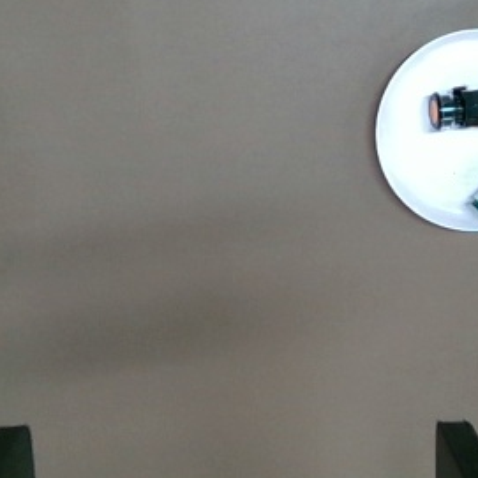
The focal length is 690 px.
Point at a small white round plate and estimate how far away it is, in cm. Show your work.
Pixel: (434, 168)
Edge pixels: (477, 30), (477, 230)
Apparent size = 230 - 30 = 200 px
True size ≈ 18.3 cm
Depth = focal length * true size / apparent size = 690 * 18.3 / 200 = 63.1 cm
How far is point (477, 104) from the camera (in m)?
0.614
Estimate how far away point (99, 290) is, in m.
0.661
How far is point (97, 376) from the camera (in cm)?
67.3
